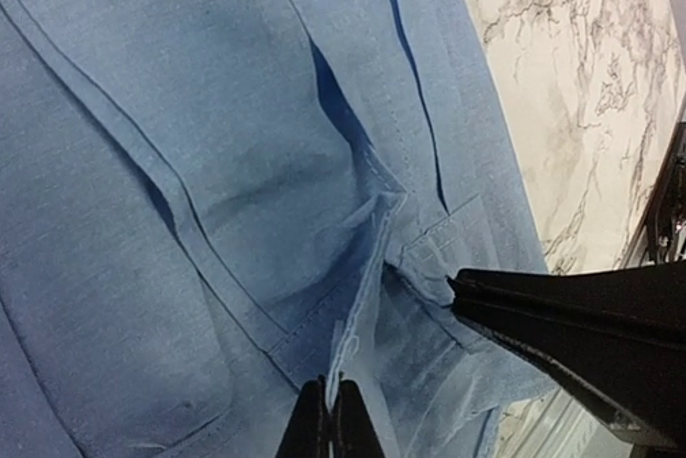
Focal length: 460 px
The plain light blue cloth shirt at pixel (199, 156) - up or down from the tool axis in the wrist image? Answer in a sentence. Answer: In the camera picture, the vertical way to aim at the plain light blue cloth shirt is up.
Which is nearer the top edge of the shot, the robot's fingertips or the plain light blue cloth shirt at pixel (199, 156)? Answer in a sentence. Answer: The plain light blue cloth shirt at pixel (199, 156) is nearer the top of the shot than the robot's fingertips.
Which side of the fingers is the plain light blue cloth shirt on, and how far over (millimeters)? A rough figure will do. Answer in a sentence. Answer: Lining my fingers up with the plain light blue cloth shirt takes a sideways move of 31 millimeters left.
